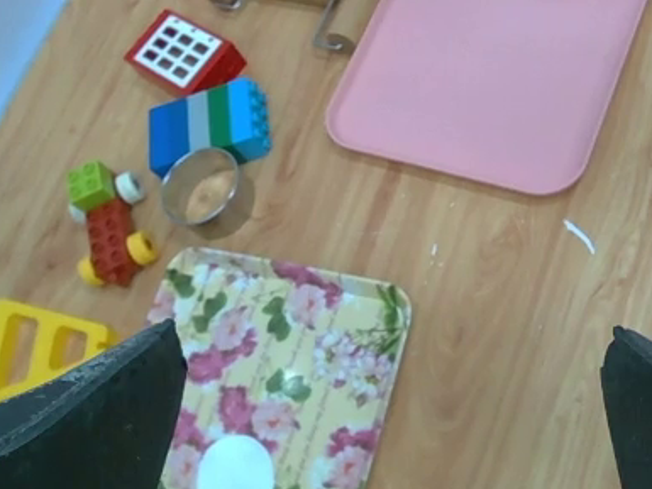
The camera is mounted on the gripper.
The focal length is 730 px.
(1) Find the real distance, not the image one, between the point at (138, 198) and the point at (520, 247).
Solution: 335 mm
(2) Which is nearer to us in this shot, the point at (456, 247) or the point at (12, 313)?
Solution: the point at (456, 247)
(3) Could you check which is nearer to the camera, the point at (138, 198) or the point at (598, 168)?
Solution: the point at (598, 168)
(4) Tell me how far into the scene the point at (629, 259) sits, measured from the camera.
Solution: 490 mm
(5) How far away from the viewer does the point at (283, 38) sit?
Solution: 687 mm
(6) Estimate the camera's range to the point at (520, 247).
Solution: 522 mm
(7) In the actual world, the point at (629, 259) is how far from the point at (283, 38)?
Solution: 375 mm
